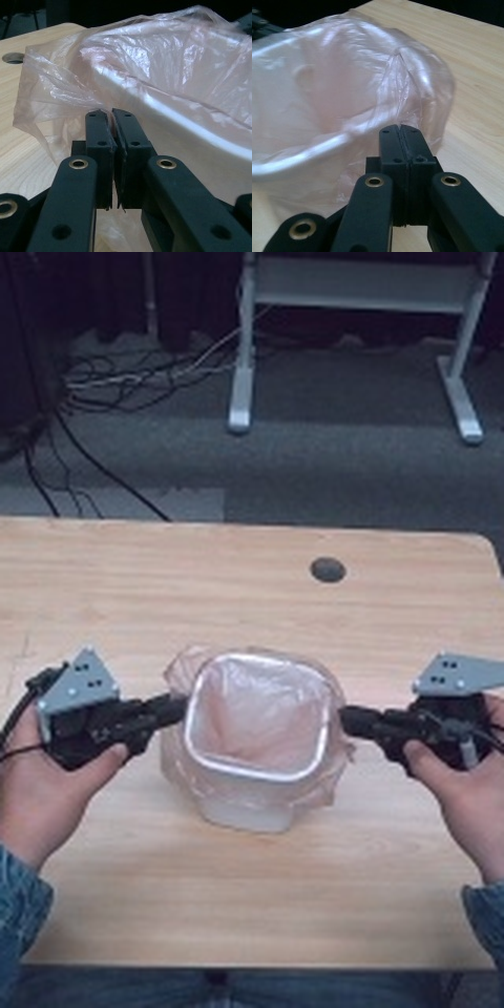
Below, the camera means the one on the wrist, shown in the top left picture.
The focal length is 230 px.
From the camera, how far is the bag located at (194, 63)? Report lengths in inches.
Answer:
7.0 inches.
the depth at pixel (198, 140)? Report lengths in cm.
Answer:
11.1 centimetres.
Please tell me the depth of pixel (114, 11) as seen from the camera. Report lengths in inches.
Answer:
52.1 inches.
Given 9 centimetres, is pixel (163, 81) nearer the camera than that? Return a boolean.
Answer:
False
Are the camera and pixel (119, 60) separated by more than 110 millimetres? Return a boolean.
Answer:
True
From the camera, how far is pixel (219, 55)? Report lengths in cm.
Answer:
18.0 centimetres.
